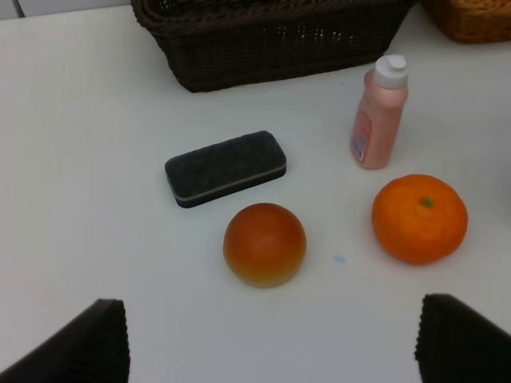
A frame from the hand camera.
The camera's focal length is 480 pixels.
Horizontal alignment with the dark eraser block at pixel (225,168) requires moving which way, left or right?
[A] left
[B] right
A
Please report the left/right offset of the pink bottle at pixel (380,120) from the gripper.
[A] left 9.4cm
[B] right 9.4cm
B
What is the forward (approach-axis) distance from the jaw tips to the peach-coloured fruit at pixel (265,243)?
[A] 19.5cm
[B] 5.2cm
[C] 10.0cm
A
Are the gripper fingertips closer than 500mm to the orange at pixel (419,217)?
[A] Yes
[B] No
A
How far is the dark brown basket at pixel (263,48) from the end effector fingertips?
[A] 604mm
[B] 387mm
B
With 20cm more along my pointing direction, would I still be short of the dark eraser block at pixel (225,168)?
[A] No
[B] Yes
B
